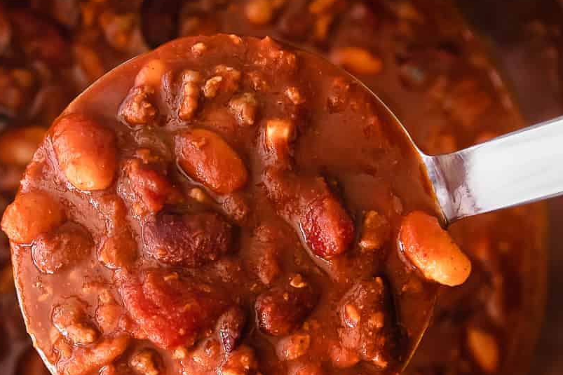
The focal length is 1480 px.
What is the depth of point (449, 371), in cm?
41.3
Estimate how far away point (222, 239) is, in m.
0.32
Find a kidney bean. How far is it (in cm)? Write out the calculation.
Location: (187, 237)
Edge pixels: (143, 239), (231, 237)
Span in pixels = sqrt((231 - 143)**2 + (239 - 237)**2) = 88 px
Physical span ~ 1.9 cm
Depth = focal length * physical span / span in pixels = 1480 * 1.9 / 88 = 32.0 cm
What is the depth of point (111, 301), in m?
0.33
